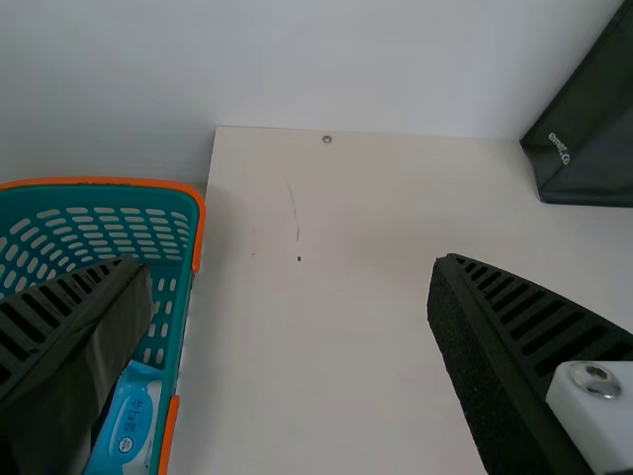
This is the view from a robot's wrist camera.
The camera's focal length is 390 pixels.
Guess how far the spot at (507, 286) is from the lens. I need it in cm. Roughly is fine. Around 9 cm.
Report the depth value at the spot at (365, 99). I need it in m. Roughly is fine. Approximately 0.56 m.
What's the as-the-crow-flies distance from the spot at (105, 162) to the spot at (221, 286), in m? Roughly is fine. Somewhere around 0.36 m.
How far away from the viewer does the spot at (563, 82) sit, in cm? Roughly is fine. That's 54 cm.
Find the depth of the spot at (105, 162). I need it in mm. Somewhere near 656 mm.
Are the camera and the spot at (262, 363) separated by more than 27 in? nope
